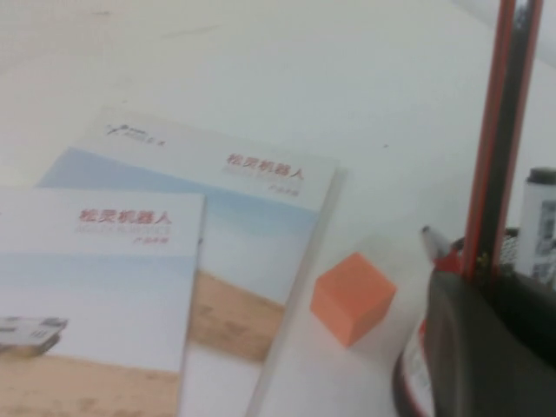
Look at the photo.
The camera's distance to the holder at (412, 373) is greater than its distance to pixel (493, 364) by 21 cm.
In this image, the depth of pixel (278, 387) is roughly 32 cm.
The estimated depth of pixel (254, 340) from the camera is 34 cm.
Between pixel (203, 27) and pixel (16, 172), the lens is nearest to pixel (16, 172).
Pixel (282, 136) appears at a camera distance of 48 cm.
